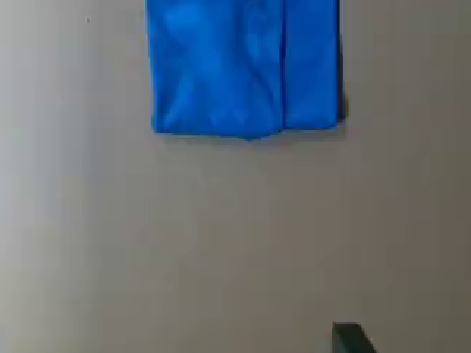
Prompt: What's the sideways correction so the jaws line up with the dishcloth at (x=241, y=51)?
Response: 4.5 cm to the right

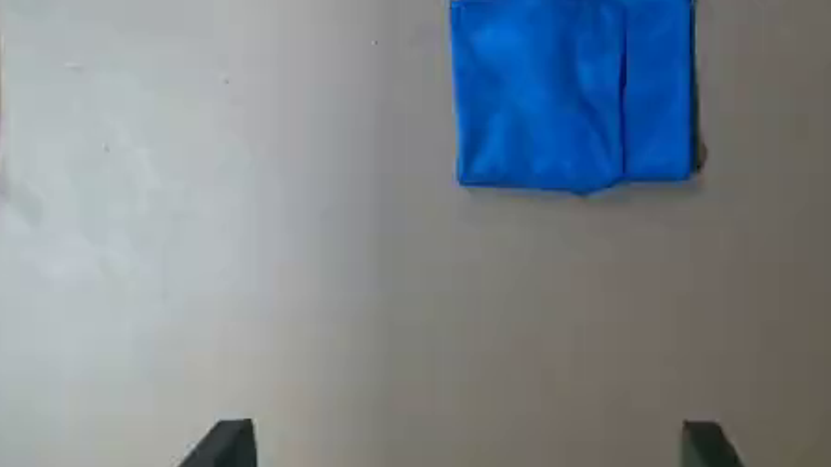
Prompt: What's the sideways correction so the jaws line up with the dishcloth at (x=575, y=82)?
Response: 5.1 cm to the right

